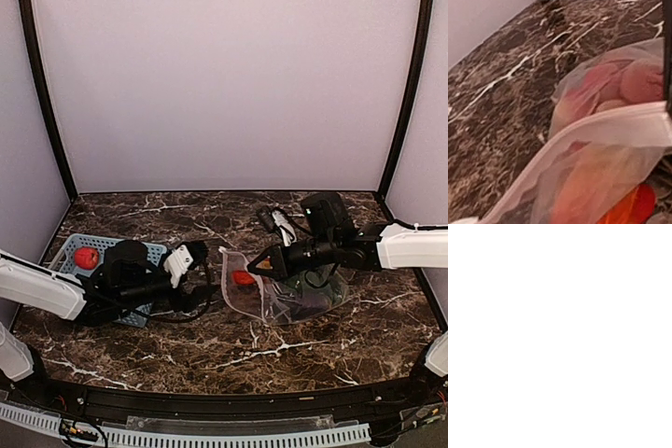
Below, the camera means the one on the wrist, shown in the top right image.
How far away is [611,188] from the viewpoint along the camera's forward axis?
15.0 cm

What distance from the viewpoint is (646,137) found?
13.2cm

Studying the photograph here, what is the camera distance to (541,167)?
5.93 inches

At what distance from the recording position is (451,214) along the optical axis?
35.0 cm

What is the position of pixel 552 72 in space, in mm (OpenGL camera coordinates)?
(-11, 53, -510)

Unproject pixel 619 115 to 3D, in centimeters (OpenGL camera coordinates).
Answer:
(2.1, -0.1, -13.4)

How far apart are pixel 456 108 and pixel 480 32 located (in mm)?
261

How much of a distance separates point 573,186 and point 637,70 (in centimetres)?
16.3

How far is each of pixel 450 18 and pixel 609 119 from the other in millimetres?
596

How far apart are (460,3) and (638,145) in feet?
2.043

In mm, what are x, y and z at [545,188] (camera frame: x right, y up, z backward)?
(-6, -32, -156)

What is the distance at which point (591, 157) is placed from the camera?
0.149 m

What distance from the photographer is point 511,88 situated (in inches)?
19.97

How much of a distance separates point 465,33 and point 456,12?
0.045 m

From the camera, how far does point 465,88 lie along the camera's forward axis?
1.817ft

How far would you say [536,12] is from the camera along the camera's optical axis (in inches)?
28.29

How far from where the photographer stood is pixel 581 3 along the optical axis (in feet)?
2.264

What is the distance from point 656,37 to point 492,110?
242 millimetres
